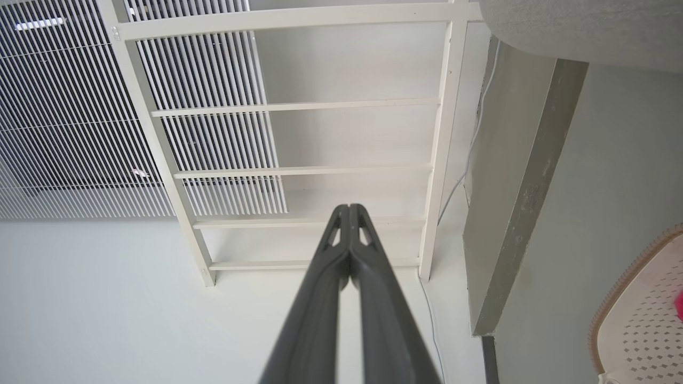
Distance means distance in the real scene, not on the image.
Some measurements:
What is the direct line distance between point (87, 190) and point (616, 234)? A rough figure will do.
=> approximately 171cm
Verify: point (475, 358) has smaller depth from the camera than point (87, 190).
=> yes
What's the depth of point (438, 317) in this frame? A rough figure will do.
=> approximately 96cm
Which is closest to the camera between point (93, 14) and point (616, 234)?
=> point (616, 234)
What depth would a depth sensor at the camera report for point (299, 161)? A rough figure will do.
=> approximately 106cm
